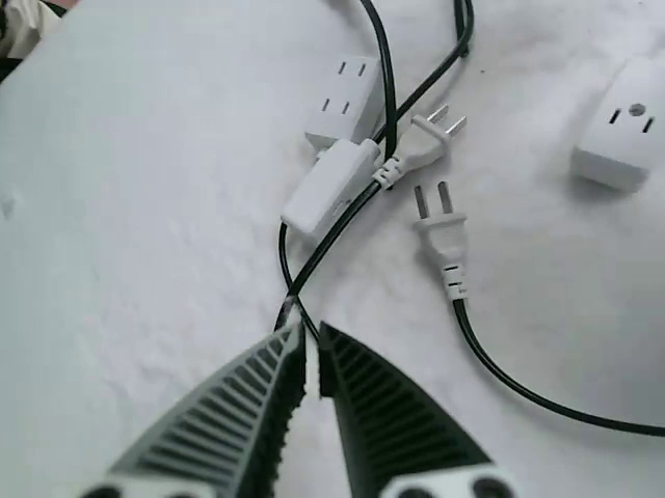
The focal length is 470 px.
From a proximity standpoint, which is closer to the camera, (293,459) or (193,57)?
(293,459)

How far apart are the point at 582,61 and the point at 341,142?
0.341 ft

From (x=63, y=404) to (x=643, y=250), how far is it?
284 millimetres

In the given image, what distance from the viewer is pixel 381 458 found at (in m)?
0.087

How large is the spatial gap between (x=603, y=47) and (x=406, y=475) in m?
0.192

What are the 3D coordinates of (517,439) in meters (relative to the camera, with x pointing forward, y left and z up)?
(0.175, -0.072, -0.072)

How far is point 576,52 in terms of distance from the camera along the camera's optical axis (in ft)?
0.645

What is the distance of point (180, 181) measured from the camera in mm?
254

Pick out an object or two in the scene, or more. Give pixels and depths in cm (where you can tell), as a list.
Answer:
- outlet block [343,93]: 21.8 cm
- white adapter block [327,193]: 19.3 cm
- black cable [313,259]
- white two-prong plug [442,234]: 19.8 cm

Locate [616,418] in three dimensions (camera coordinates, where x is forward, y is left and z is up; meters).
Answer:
(0.167, -0.104, -0.062)

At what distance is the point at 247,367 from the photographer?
110 millimetres

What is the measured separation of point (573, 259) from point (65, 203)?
26.7 centimetres

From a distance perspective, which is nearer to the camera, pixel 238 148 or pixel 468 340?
pixel 468 340

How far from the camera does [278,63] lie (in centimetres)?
24.6

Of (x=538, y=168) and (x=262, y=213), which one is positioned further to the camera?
(x=262, y=213)

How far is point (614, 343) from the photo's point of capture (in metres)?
0.172

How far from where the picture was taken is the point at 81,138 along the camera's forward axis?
11.24 inches

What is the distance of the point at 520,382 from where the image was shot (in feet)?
0.588
